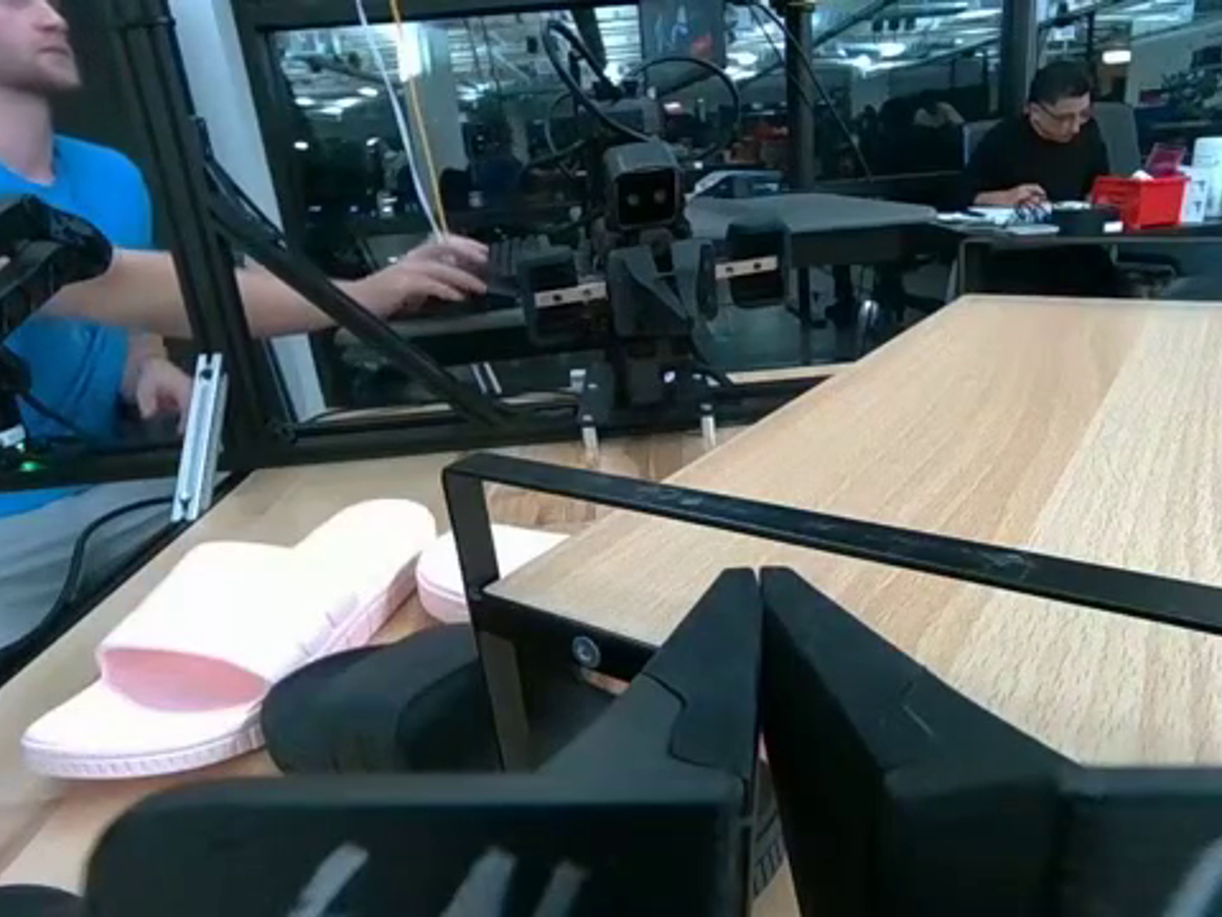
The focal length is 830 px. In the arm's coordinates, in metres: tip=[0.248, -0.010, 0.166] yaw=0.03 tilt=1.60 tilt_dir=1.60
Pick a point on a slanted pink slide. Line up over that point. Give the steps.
Slanted pink slide: pixel (255, 610)
Going straight down, the gripper lands at: (777, 862)
Offset right in the image ≈ -0.228 m
Offset up in the image ≈ 0.252 m
Image right, in the arm's axes = (cos(yaw), sin(yaw)) = (cos(0.03), sin(0.03)) = (1.000, 0.030)
Image up, in the arm's axes = (-sin(yaw), cos(yaw)) = (-0.030, 1.000)
Move = offset right · image right + offset up · image up = -0.228 · (1.000, 0.030) + 0.252 · (-0.030, 1.000) = (-0.236, 0.245) m
New position = tip + move = (0.248, -0.010) + (-0.236, 0.245) = (0.012, 0.235) m
Distance to move = √((-0.236)² + 0.245²) = 0.340 m
Lined up before the move (within 0.02 m)? 0.340 ≥ 0.02, so no
